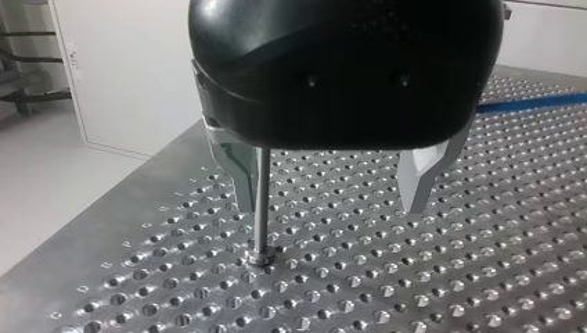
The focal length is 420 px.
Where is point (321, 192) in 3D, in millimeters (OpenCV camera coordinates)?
(20, 13, 337)

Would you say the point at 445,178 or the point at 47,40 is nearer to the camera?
the point at 445,178

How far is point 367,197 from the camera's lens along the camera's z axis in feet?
1.105

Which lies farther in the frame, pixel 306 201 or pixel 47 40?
pixel 47 40

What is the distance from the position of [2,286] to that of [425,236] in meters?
0.269

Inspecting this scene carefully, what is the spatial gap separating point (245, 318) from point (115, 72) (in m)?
1.444

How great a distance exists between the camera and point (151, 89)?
1.460m

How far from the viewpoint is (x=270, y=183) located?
13.57 inches

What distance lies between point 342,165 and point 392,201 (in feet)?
0.201

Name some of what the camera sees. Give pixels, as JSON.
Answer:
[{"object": "post", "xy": [260, 201]}]

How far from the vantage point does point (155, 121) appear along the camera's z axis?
60.22 inches

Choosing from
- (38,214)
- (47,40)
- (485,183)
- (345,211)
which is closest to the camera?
(345,211)

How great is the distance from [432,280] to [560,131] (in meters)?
0.304

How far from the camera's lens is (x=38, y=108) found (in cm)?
195.0

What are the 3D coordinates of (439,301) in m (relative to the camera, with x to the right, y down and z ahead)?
(0.084, 0.075, 0.250)

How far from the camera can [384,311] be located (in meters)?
0.241

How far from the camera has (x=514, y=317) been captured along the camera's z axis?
0.798 ft

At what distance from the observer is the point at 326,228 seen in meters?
0.300
